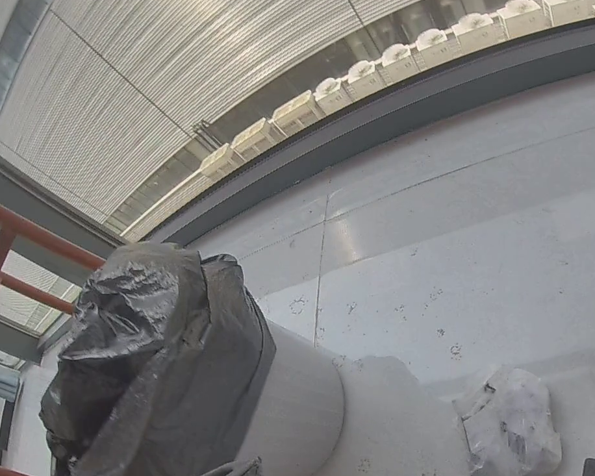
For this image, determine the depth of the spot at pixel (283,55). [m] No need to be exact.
0.60 m
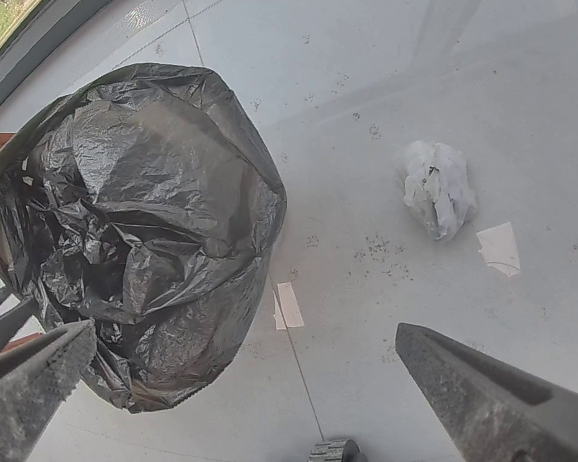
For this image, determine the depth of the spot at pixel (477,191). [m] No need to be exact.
0.36 m
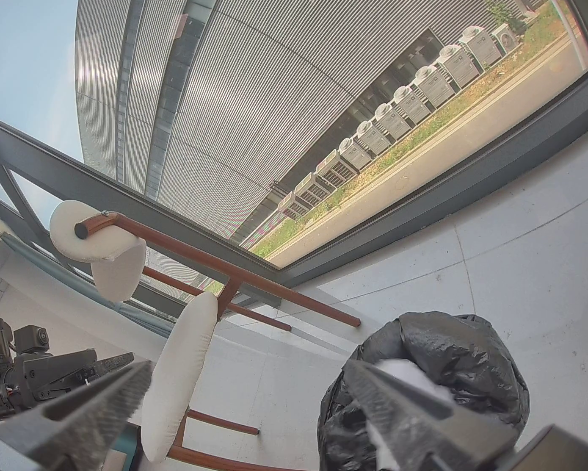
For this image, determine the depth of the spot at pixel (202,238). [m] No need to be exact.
0.93 m
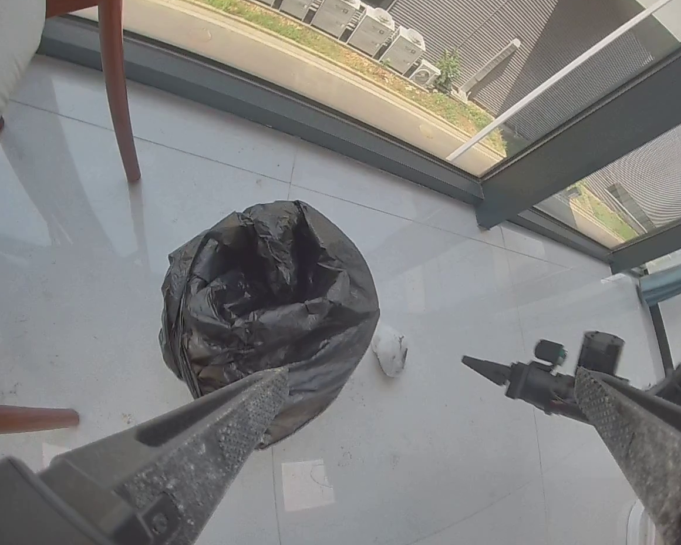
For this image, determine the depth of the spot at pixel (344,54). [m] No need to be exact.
0.59 m
